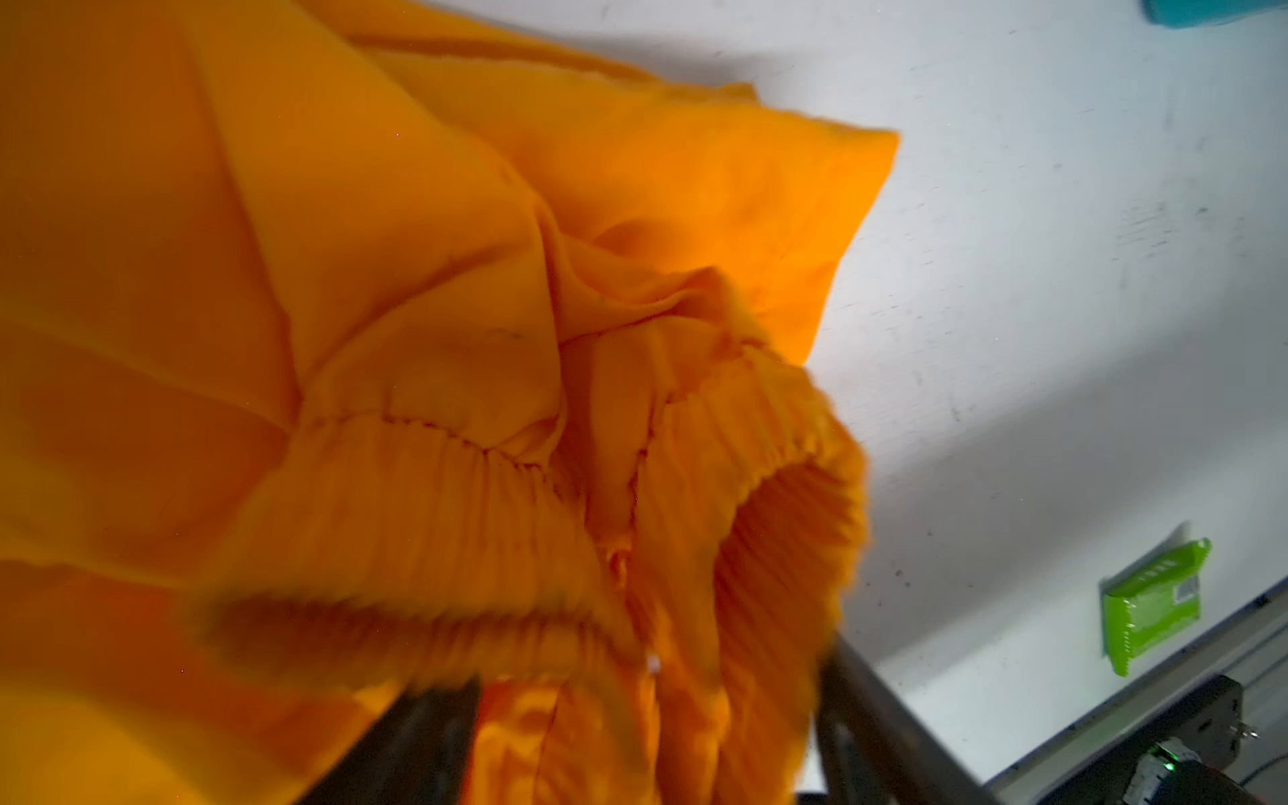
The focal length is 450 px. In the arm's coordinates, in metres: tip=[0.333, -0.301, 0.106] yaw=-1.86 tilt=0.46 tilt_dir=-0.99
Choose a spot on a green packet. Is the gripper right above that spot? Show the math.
Green packet: pixel (1151, 605)
Spot straight below the gripper: (568, 509)
Gap right in the image ~ 0.351 m
Gap up in the image ~ -0.093 m
Image right, in the arm's axes = (cos(yaw), sin(yaw)) = (cos(-1.86), sin(-1.86)) = (-0.285, -0.958)
Image up, in the arm's axes = (-sin(yaw), cos(yaw)) = (0.958, -0.285)
Move = gap right * image right + gap up * image up = 0.351 * (-0.285, -0.958) + (-0.093) * (0.958, -0.285) = (-0.189, -0.310) m
Target = tip + move = (0.333, -0.301) + (-0.189, -0.310) = (0.144, -0.611) m
Distance to move = sqrt((-0.189)**2 + (-0.310)**2) = 0.363 m
Lined up (within 0.02 m)? 0.363 >= 0.02, so no
